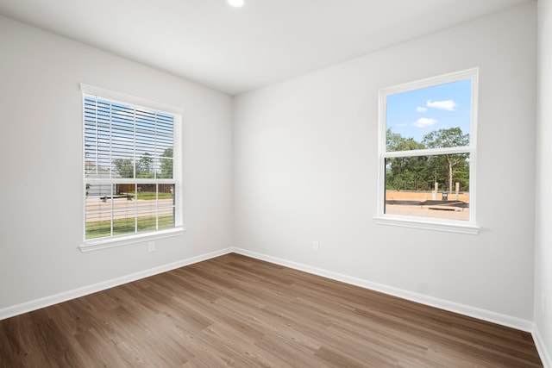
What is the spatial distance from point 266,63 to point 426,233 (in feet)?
8.90

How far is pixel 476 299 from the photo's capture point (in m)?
2.44

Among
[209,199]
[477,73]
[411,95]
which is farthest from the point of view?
[209,199]

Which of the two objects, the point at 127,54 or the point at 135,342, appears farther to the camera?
the point at 127,54

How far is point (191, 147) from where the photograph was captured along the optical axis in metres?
3.97

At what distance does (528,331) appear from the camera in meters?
2.20

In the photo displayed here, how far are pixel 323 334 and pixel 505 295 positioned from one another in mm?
1655

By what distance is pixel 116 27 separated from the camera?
2.57m

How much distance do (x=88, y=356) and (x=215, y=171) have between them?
2876 millimetres

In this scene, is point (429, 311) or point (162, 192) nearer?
point (429, 311)

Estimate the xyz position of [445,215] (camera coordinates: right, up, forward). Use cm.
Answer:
(173, -33, 269)

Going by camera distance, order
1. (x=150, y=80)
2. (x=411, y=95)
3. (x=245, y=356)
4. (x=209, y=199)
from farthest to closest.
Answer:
(x=209, y=199) → (x=150, y=80) → (x=411, y=95) → (x=245, y=356)

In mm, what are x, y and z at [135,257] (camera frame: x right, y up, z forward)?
(-1792, -937, 3365)

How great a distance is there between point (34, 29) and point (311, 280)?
4003 mm

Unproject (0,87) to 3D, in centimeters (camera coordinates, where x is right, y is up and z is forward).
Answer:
(-250, 88, 239)

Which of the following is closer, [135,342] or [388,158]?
[135,342]

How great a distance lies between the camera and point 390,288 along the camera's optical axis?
2936 mm

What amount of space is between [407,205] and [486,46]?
64.8 inches

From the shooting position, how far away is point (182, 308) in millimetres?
2598

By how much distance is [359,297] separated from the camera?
285 centimetres

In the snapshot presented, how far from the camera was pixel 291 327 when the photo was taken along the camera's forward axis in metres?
2.28

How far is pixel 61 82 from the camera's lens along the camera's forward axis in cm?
274

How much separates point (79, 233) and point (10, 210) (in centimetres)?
61
